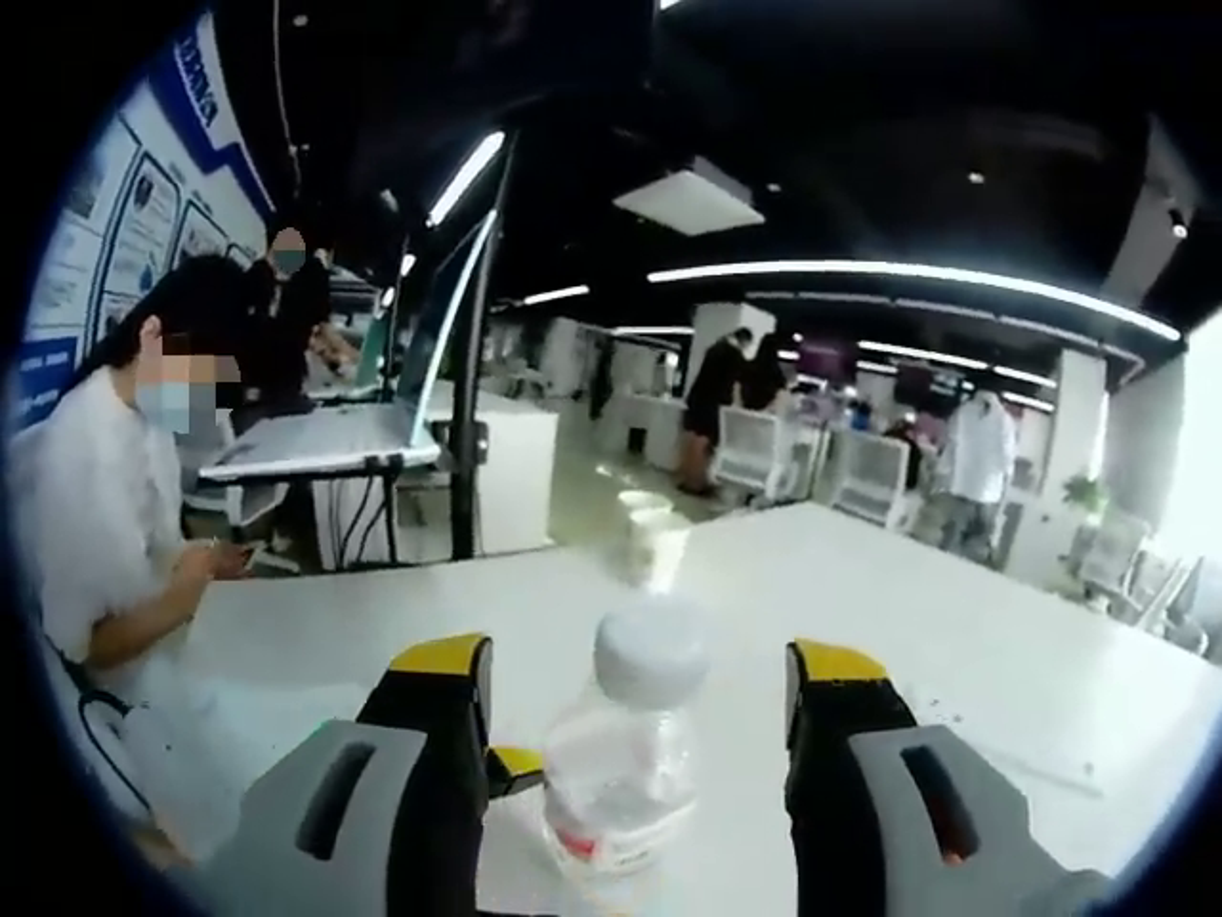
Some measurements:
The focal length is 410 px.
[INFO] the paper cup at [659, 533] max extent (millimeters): 93
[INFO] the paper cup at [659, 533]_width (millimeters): 64
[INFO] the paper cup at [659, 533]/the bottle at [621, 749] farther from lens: paper cup
